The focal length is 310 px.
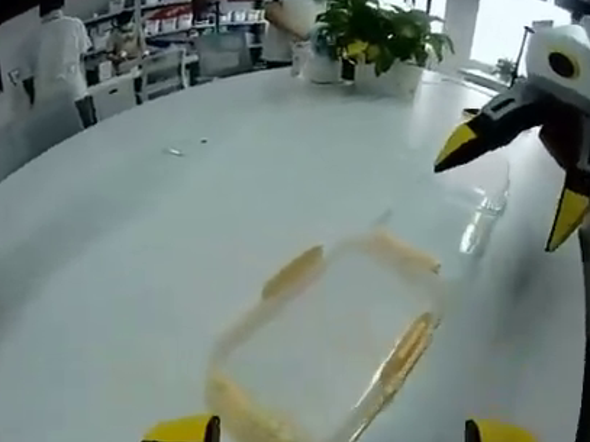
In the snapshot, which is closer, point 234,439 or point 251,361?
point 234,439

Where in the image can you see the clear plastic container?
(328, 348)

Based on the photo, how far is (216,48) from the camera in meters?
2.156

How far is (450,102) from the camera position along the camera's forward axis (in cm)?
86.2

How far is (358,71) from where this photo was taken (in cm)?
83.3

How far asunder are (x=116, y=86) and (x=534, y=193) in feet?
10.192

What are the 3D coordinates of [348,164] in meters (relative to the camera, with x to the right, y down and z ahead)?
(0.072, -0.080, 0.419)

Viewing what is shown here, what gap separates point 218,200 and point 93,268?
0.161m

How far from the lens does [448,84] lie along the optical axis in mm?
1218

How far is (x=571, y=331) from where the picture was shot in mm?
181

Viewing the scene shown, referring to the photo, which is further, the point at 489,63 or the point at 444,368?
the point at 489,63

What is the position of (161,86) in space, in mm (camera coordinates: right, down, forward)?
(-1362, -1386, 2674)

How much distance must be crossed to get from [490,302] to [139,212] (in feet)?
1.274

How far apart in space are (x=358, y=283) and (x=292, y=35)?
162.2 centimetres

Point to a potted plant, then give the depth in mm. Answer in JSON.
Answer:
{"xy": [379, 29], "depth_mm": 688}

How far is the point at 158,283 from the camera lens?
0.249m

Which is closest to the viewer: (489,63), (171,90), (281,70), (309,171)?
(309,171)

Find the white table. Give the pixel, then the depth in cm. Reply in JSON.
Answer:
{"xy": [103, 283], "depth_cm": 25.1}

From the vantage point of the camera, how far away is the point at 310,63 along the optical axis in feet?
3.055

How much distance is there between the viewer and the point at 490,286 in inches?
9.13
